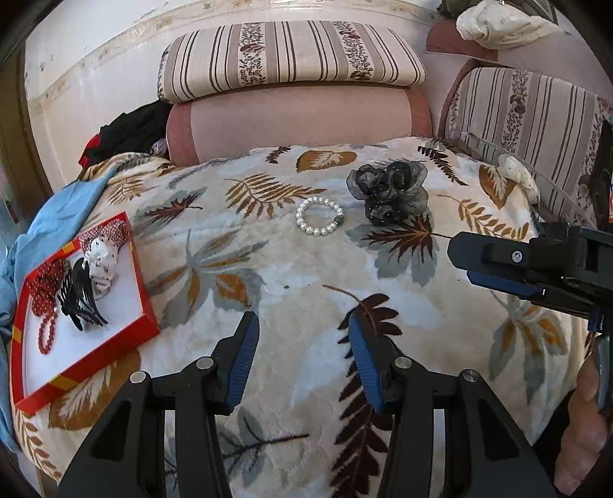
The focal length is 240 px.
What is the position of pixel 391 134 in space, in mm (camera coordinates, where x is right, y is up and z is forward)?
(251, 356, 586)

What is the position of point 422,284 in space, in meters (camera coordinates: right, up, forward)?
(0.122, -0.029, 0.224)

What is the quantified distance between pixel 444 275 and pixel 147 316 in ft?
0.995

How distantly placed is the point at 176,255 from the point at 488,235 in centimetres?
44.2

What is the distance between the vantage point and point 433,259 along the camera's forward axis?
9.88 inches

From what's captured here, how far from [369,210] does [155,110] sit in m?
0.766

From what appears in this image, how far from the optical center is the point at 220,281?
0.791ft

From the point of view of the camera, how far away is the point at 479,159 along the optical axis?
0.461 metres

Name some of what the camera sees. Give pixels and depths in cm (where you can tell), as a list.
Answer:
- pearl bracelet [318, 215]
- black flower clip [389, 191]: 25.9 cm
- leaf blanket [299, 290]: 22.9 cm

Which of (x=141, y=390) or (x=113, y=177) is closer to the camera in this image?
(x=141, y=390)

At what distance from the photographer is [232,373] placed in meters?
0.075

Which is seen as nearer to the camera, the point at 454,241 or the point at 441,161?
the point at 454,241

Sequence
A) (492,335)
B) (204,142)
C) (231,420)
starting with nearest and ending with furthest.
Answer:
1. (231,420)
2. (492,335)
3. (204,142)

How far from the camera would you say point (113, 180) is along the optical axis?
45.6cm

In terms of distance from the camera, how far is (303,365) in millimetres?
170

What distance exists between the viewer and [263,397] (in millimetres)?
150

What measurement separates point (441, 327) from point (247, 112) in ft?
2.028

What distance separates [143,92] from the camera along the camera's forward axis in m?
0.579
